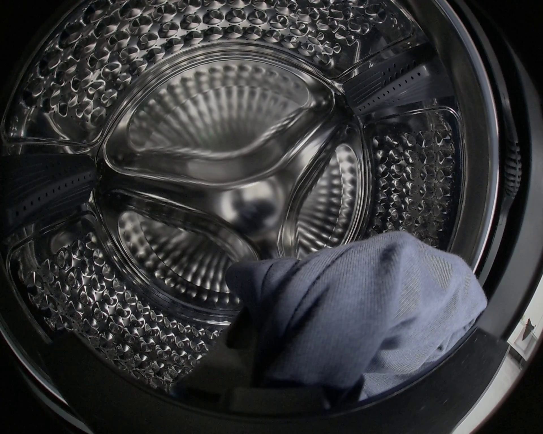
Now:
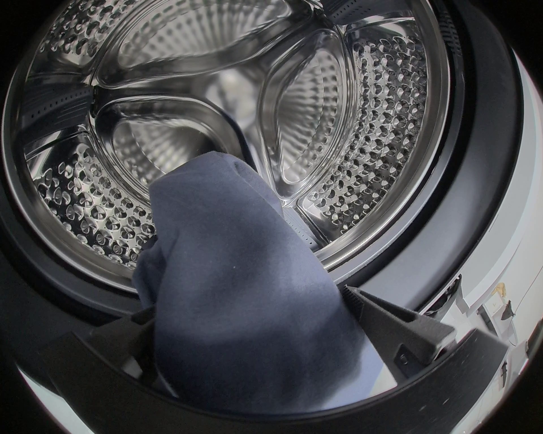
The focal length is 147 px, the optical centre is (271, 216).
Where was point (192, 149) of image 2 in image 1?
[203, 255]
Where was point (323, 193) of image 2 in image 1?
hidden
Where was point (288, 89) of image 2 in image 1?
[309, 196]
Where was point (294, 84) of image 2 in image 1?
[315, 189]
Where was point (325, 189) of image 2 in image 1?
hidden
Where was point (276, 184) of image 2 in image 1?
hidden
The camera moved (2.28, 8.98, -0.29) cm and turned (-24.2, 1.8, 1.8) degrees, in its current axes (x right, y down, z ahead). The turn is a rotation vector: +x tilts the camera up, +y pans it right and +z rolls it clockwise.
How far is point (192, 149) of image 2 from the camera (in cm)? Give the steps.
Same point in image 1: (203, 255)
Lens distortion: too large to triangulate
Depth by eye ≈ 22.5 cm
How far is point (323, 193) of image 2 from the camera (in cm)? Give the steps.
Same point in image 1: hidden, so can't triangulate
Depth by eye ≈ 32.4 cm
